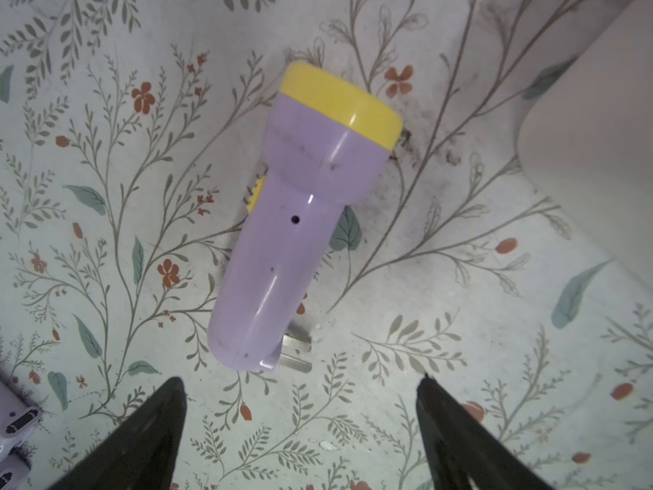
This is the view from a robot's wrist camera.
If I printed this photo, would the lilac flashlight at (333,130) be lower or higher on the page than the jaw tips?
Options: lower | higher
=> higher
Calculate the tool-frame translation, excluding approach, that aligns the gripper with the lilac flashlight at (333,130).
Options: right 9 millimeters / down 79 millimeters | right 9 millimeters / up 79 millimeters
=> right 9 millimeters / up 79 millimeters
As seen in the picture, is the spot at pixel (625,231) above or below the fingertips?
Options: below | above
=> above
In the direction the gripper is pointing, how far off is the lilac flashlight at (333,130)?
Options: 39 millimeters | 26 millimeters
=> 26 millimeters
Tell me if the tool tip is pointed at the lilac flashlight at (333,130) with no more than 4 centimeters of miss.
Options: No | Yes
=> No
